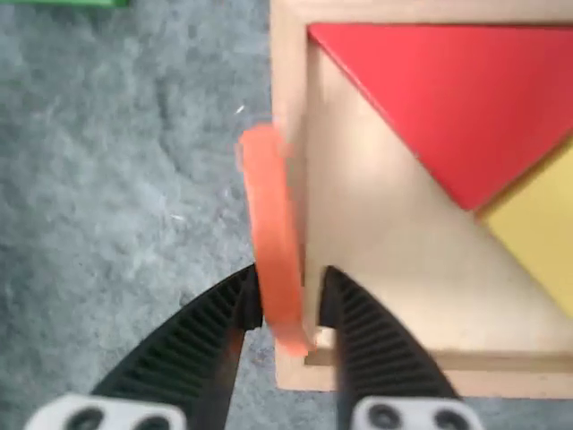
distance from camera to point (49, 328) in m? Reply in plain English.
Roughly 0.145 m.
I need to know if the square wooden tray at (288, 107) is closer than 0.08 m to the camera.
Nope.
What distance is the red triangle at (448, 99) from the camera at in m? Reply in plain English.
0.111 m.
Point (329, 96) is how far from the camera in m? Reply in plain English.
Maybe 0.118 m.
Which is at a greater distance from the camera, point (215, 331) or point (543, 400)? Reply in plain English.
Probably point (543, 400).
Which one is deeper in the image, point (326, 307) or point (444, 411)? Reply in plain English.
Point (326, 307) is further away.
